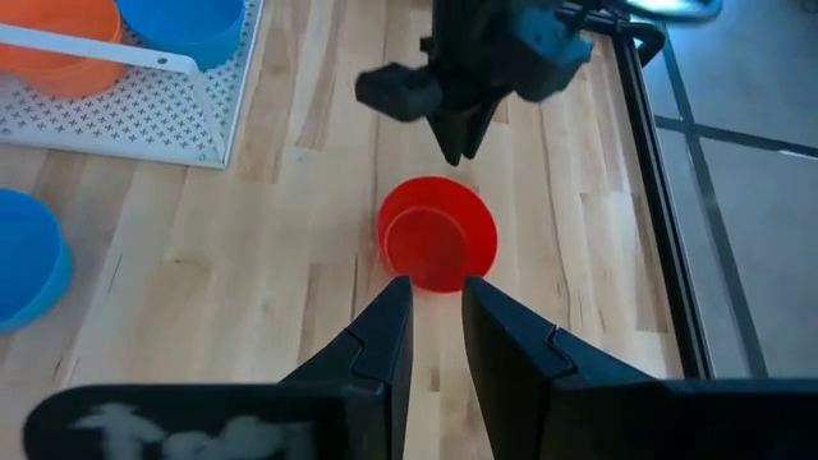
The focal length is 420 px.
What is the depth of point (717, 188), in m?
1.834
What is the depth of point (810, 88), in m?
2.281
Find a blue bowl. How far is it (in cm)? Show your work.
Position in the image: (35, 254)
Endpoints: (35, 199), (35, 318)
Span in the image = 318 − 199 = 119 px
Physical span ≈ 9.4 cm
Distance from the camera = focal length × physical span / span in the image = 420 × 9.4 / 119 = 33.2 cm
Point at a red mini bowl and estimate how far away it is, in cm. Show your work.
Position in the image: (436, 222)
Endpoints: (377, 234), (496, 234)
Span in the image = 496 − 377 = 119 px
Physical span ≈ 11.9 cm
Distance from the camera = focal length × physical span / span in the image = 420 × 11.9 / 119 = 42.0 cm
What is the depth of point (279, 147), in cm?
44.5
